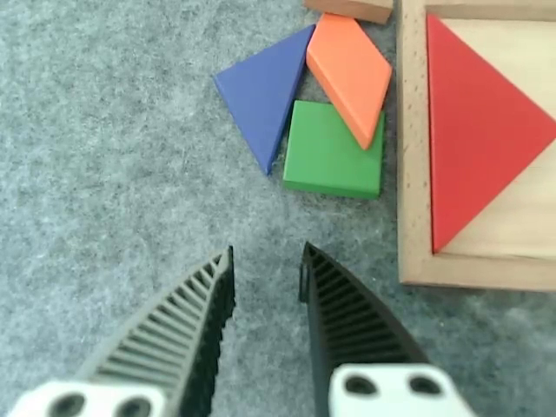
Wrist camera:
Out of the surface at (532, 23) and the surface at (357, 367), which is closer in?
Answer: The surface at (357, 367)
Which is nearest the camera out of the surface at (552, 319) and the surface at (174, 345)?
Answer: The surface at (174, 345)
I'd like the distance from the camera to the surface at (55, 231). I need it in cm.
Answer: 14.9 cm
